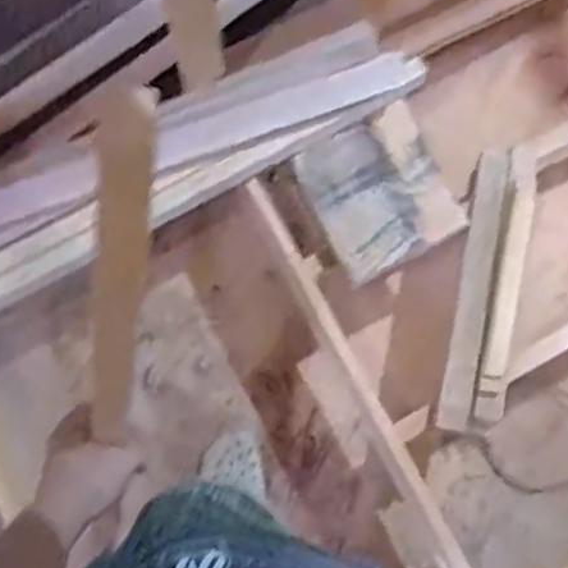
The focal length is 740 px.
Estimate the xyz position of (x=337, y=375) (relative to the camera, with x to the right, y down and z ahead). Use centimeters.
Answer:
(10.1, 17.4, 142.2)

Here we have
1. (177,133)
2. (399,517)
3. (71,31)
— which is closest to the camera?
(177,133)

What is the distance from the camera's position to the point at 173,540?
2.080 ft

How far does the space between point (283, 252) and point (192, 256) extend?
0.577 feet

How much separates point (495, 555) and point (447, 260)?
0.541m

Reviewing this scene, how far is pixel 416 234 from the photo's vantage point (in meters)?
1.209

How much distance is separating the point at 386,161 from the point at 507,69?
1.392 feet

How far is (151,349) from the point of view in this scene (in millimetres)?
1407

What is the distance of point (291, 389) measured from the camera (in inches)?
55.83

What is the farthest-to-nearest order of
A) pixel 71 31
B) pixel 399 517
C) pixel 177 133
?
pixel 399 517, pixel 71 31, pixel 177 133

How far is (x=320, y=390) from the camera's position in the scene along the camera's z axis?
4.609ft

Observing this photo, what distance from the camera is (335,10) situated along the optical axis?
3.969 ft

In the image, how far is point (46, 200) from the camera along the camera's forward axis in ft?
3.801

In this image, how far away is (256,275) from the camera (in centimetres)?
142.9

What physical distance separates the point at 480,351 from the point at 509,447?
322 mm

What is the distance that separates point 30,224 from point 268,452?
1.977ft

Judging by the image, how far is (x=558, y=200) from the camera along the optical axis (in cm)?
143.5

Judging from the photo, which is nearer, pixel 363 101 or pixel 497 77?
pixel 363 101

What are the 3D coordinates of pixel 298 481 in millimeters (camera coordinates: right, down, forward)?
(27, 366, 1386)

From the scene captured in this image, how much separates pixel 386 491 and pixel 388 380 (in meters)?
0.204

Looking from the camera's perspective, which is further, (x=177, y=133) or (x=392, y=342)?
(x=392, y=342)

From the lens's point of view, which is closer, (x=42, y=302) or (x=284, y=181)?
(x=42, y=302)

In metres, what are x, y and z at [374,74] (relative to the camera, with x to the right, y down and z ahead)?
(0.141, -0.327, 1.148)
